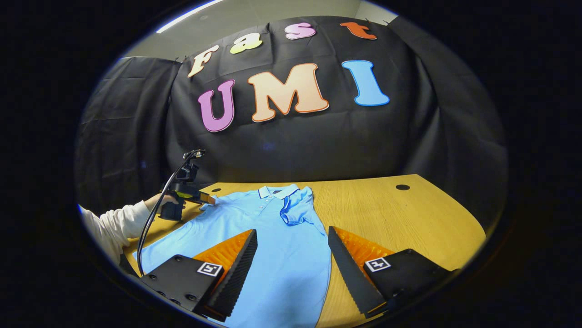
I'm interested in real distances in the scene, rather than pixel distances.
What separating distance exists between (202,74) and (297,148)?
86.0cm

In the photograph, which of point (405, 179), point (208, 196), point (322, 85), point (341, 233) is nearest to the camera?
point (341, 233)

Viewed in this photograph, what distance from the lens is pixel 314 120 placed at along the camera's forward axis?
0.598m

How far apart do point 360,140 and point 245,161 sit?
559mm

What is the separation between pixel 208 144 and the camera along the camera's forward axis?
737 millimetres

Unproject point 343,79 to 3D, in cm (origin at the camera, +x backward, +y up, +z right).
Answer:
(-51.6, 45.6, 23.8)

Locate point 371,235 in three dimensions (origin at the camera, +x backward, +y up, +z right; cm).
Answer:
(-24.6, -16.5, 17.3)

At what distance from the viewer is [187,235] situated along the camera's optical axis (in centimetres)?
28.5

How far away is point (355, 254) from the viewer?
0.083 meters

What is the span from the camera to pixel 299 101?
23.14 inches

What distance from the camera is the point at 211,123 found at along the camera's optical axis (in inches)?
27.34

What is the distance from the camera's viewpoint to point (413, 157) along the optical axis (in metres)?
0.523

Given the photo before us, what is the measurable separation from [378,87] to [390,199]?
55.3cm

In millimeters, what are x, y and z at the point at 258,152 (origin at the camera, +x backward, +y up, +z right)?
(-690, 85, -156)

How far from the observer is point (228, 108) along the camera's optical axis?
64.8 centimetres

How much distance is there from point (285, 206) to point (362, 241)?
33.8cm

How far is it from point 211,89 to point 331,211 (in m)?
0.921

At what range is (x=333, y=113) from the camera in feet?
1.876

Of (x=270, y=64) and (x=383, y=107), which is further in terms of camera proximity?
(x=270, y=64)

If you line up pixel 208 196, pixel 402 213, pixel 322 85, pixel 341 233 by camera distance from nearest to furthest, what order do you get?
pixel 341 233, pixel 402 213, pixel 208 196, pixel 322 85

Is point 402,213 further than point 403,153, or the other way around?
point 403,153

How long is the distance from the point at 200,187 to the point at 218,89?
0.688 m

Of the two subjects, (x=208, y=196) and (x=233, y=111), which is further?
(x=233, y=111)
